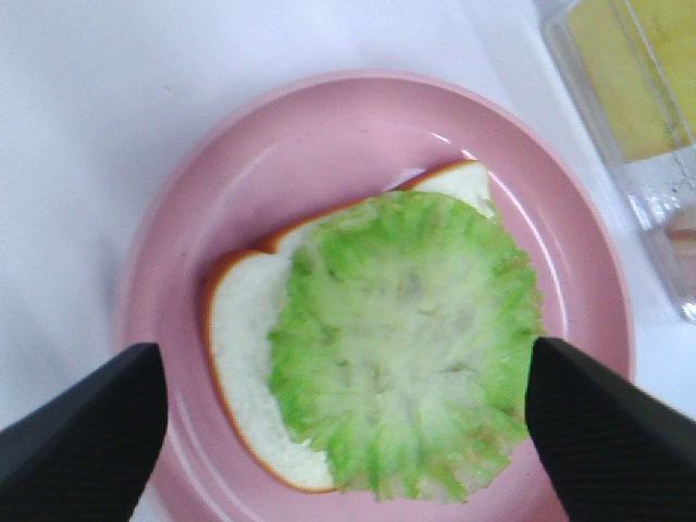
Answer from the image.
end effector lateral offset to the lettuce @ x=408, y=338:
right 2.5 centimeters
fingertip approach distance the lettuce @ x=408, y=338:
7.5 centimeters
